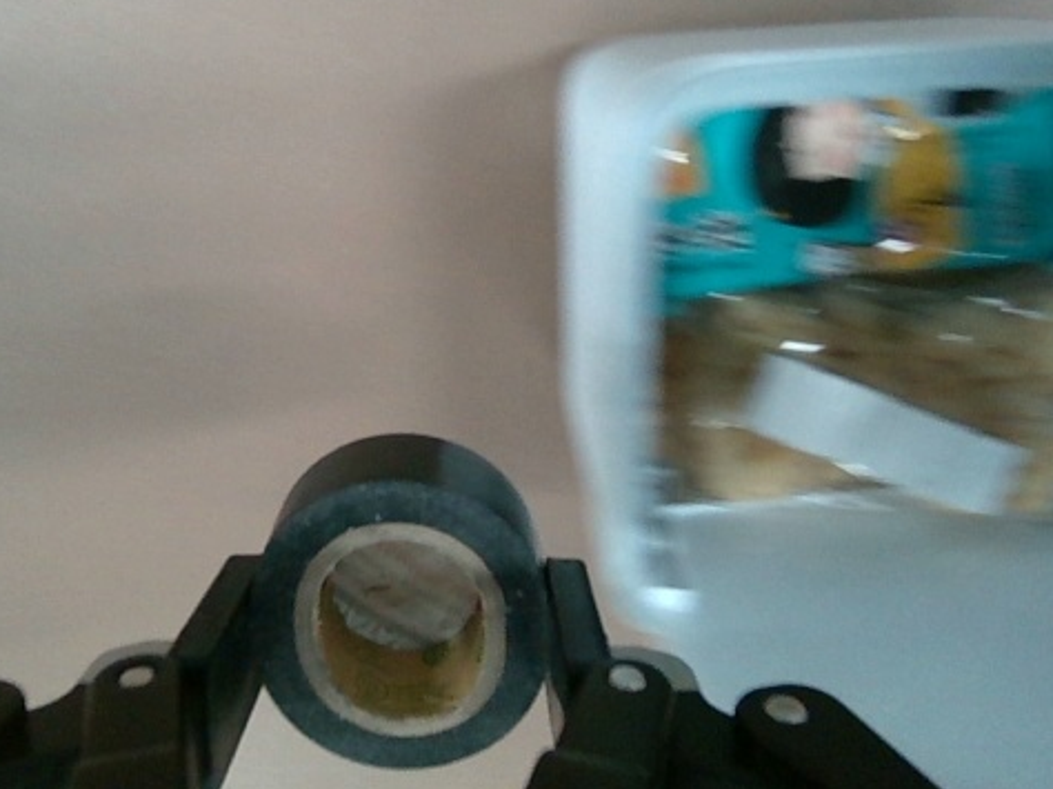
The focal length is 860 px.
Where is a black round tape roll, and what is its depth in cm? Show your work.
Pixel: (398, 592)
Edge pixels: (400, 436), (400, 765)
Size in pixels = 765 - 436 = 329 px
True size: about 5.5 cm
Distance from the camera = focal length * true size / size in pixels = 860 * 5.5 / 329 = 14.4 cm
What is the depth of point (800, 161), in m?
0.186
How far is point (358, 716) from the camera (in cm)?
14.3
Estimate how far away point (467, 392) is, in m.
0.331
